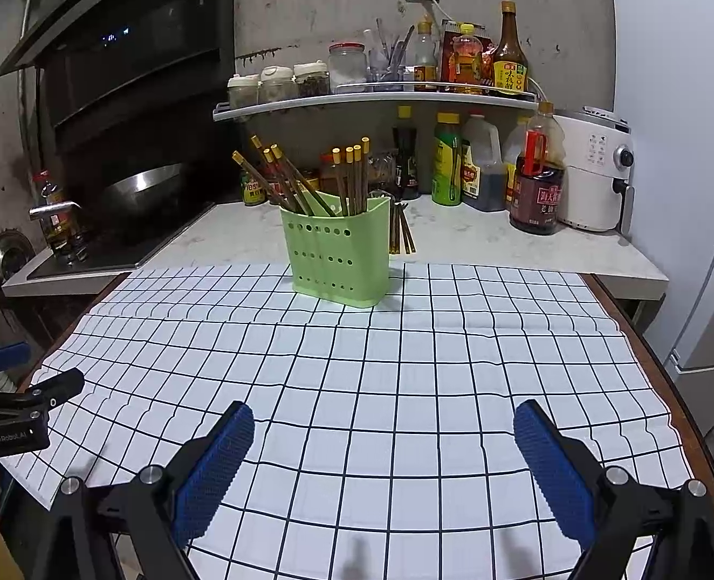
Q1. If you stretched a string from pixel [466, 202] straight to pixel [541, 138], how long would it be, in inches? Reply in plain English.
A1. Around 11.3 inches.

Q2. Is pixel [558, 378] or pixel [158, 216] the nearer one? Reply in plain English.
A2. Pixel [558, 378] is nearer.

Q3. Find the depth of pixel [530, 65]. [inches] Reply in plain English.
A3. Somewhere near 25.5 inches.

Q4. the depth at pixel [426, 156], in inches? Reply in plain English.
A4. 32.3 inches, roughly.

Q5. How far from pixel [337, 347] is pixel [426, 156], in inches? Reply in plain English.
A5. The distance is about 25.2 inches.

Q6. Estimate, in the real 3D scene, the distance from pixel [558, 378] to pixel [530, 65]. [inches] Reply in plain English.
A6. 32.2 inches

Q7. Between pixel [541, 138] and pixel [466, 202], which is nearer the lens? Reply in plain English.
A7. It's pixel [541, 138].

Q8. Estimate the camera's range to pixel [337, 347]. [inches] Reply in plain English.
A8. Estimated at 15.2 inches.

